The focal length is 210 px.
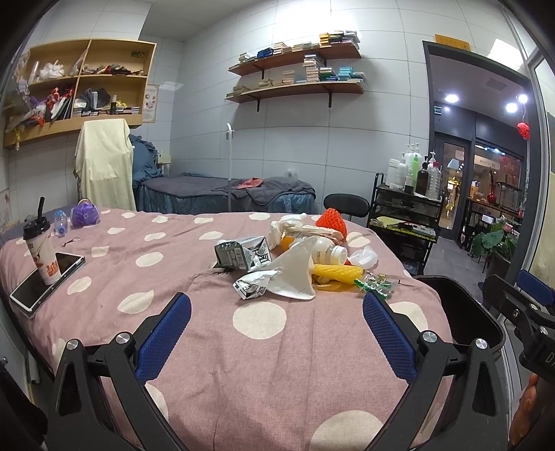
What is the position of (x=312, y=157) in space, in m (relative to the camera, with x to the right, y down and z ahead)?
(0.265, -0.583, 1.560)

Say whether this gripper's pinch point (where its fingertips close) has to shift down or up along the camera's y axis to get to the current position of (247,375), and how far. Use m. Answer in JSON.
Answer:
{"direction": "down", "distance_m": 0.103}

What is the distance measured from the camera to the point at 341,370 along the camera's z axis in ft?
0.56

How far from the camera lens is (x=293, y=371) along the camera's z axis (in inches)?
6.95

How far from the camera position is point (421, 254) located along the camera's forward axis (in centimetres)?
86.6

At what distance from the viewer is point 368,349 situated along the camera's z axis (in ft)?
0.63

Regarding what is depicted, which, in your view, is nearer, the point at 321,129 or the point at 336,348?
the point at 336,348

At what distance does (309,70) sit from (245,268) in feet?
5.02

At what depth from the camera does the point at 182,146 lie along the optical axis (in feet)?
8.18

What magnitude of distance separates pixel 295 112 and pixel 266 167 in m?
0.55

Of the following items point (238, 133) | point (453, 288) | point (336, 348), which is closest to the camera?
point (336, 348)

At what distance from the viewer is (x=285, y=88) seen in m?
1.35

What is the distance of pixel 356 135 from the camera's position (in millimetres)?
1324

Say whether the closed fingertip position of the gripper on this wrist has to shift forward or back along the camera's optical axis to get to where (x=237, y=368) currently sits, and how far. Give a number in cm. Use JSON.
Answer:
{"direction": "forward", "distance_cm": 4.9}

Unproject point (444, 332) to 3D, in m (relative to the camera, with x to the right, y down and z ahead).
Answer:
(0.241, 0.145, 0.214)

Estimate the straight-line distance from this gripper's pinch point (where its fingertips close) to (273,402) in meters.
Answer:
0.12

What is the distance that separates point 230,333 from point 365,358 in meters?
0.15

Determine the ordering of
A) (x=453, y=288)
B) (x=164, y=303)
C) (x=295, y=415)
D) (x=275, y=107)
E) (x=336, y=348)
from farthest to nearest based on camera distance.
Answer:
(x=275, y=107), (x=453, y=288), (x=164, y=303), (x=336, y=348), (x=295, y=415)

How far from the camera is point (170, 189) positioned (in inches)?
61.03

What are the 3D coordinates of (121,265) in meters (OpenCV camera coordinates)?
(-0.350, 0.073, 0.380)

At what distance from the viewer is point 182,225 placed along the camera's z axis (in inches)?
26.33

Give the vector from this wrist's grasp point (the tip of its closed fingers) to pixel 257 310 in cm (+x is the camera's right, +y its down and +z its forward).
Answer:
(-2.7, 6.8, 14.0)

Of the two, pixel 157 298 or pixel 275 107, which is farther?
pixel 275 107

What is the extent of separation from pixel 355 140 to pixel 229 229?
119.1 centimetres

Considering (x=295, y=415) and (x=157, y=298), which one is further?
(x=157, y=298)

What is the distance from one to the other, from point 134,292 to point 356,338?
34.0 centimetres

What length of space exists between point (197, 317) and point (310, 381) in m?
0.16
